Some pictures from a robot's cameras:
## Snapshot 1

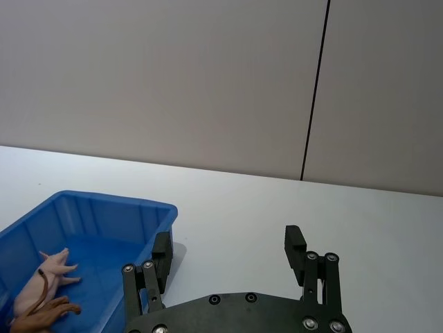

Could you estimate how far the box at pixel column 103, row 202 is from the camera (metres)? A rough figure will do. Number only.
0.36
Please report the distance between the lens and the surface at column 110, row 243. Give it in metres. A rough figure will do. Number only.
0.38
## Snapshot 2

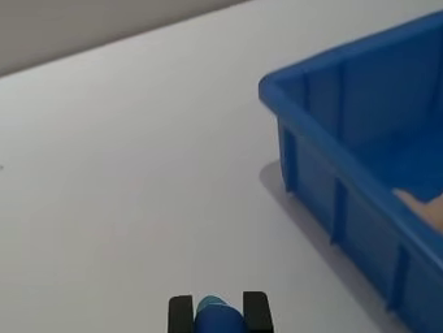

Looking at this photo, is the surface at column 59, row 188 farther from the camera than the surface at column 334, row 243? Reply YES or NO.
YES
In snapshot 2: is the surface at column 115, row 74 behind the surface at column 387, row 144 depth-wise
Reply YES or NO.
YES
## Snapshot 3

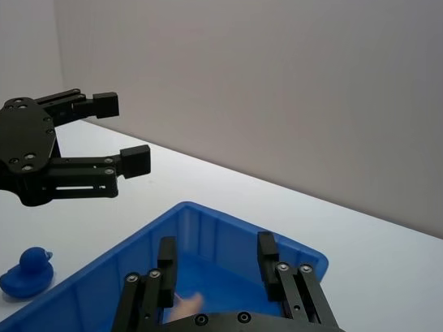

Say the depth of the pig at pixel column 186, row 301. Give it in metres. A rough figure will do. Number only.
0.33
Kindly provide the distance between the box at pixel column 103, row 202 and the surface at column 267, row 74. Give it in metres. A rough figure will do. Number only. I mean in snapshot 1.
0.34
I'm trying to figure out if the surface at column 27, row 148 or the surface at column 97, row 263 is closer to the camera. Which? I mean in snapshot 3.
surface at column 27, row 148
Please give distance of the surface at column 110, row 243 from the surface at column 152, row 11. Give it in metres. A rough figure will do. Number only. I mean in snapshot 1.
0.39
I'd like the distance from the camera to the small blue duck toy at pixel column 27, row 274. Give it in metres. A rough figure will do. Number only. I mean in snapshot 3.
0.32
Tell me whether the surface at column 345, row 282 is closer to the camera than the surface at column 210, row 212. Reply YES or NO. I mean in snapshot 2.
YES
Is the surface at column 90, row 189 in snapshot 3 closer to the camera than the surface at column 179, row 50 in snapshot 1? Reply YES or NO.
YES
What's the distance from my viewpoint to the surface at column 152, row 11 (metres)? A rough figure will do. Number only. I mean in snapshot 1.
0.47
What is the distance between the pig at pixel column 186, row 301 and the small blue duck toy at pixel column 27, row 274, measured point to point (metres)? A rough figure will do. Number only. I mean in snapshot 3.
0.17
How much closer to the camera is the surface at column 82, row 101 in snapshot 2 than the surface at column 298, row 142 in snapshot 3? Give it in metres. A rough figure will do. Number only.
0.15
